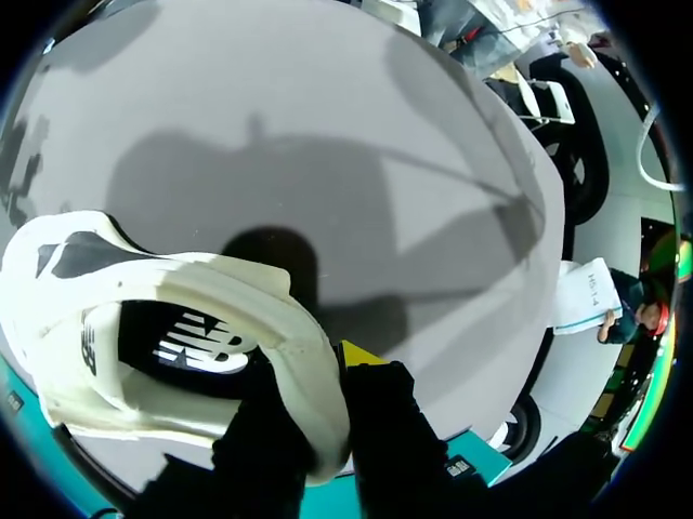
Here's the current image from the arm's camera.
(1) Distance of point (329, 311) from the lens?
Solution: 18.1 centimeters
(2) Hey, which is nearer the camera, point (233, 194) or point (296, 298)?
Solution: point (233, 194)
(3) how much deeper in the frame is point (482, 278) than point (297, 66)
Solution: 9.8 centimeters
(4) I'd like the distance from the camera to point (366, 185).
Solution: 18.0 centimeters
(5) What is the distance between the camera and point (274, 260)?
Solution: 16.2 centimeters
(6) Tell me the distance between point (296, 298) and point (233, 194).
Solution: 9.1 centimeters
